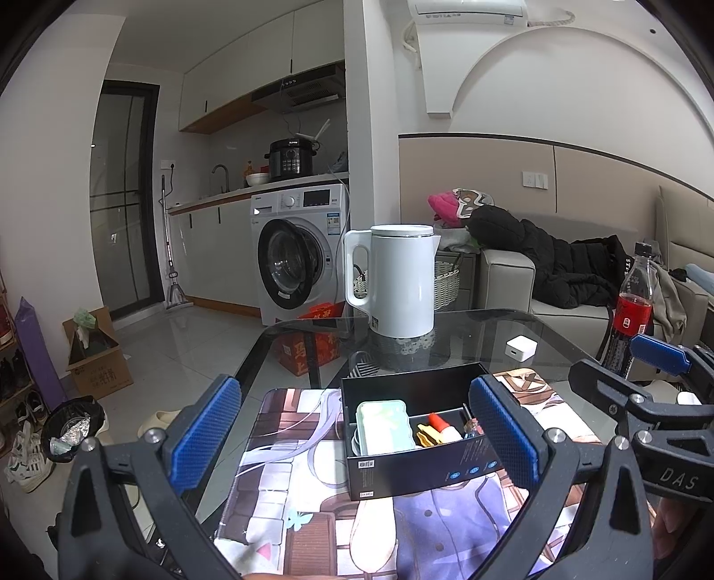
Can you tell me whether the small white cube at pixel x=521, y=346 or the worktop at pixel x=482, y=326 is closer to the camera?
Answer:
small white cube
Can you tell me whether the printed mat at pixel x=291, y=446 or the black box at pixel x=425, y=463 is closer to the camera?
Answer:
black box
Can you tell me whether the spot at pixel x=496, y=241 or the white kettle at pixel x=396, y=281 is closer to the camera?
Answer:
white kettle at pixel x=396, y=281
Can you tell me whether the spot at pixel x=546, y=294 or the pale green case at pixel x=385, y=428 is closer to the camera?
Answer:
pale green case at pixel x=385, y=428
Can you tell me whether the spot at pixel x=448, y=320 or the spot at pixel x=188, y=303 is closer to the camera?
Answer:
spot at pixel x=448, y=320
Can you tell me whether the spot at pixel x=353, y=194 or the spot at pixel x=350, y=486 is closer to the camera?
Answer:
spot at pixel x=350, y=486
For this image, determine the depth of the spot at pixel x=167, y=248. Report lengths in metres. Digits only.
Answer:
2.017
